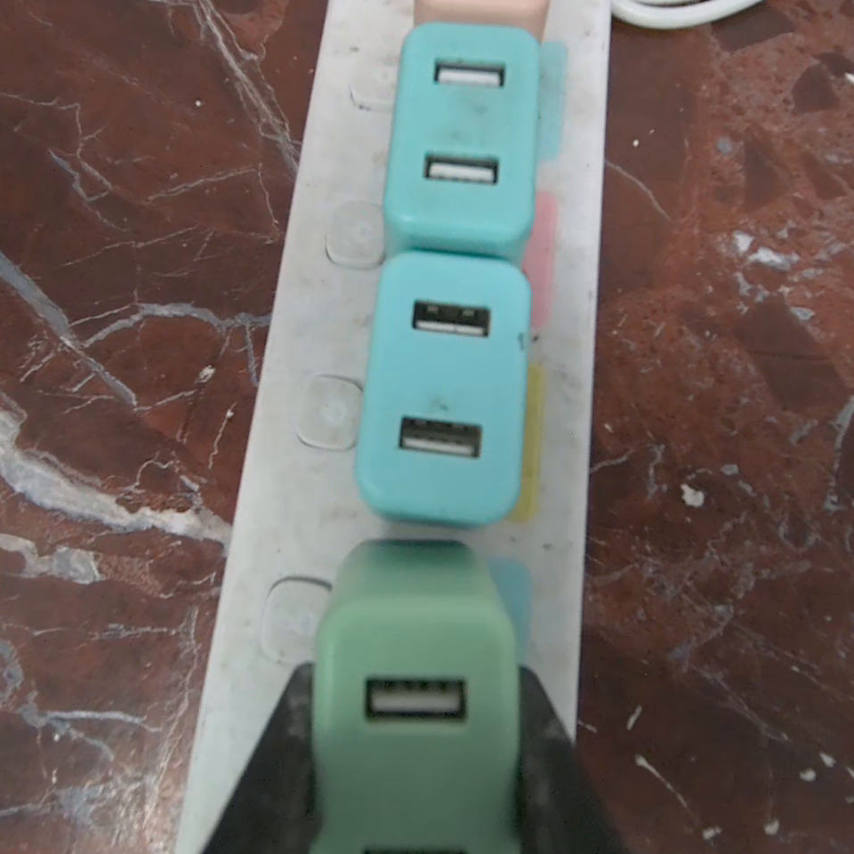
In reality, the teal plug @ (460, 163) is 2.5 cm wide.
In this photo, of the teal plug @ (460, 163) and the white power strip, the more distant one is the white power strip.
A string stretched from the white power strip @ (300, 522) to the green plug @ (413, 730) would measure 6.5 cm.
The green plug @ (413, 730) is at a depth of 7.3 cm.
At its longest, the teal plug @ (460, 163) measures roughly 4.1 cm.
